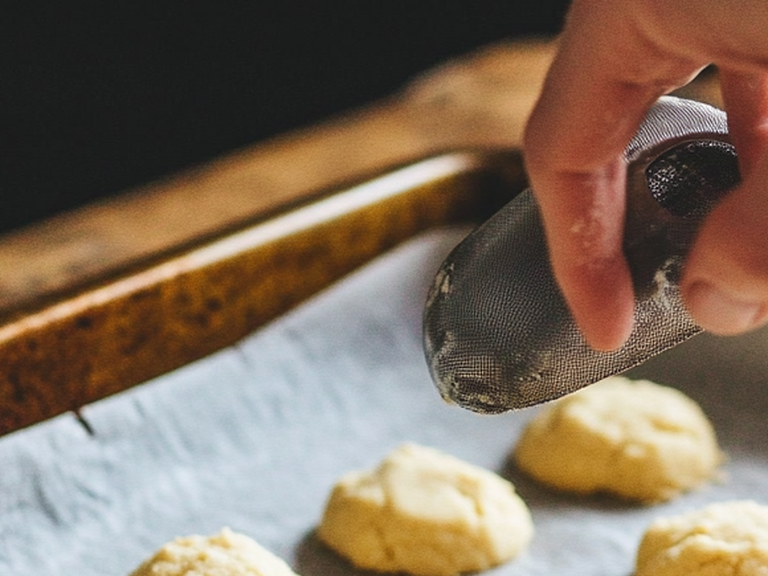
**Question:** Let's figure out how wide the fine mesh sieve is. A rough figure will do.
**Answer:** About 4 cm

**Question:** How far away does the fine mesh sieve sit from the point where this was shot? A rough figure will do.
**Answer:** About 56 cm

